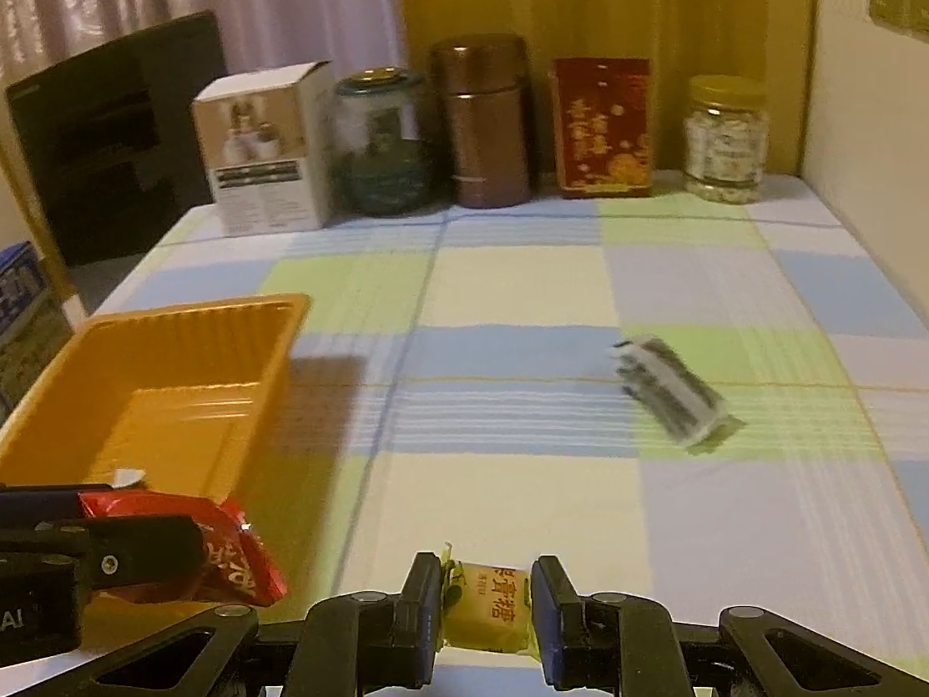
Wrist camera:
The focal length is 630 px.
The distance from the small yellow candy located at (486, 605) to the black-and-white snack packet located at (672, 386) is 290 mm.
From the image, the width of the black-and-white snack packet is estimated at 40 mm.
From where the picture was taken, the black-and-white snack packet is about 386 mm away.
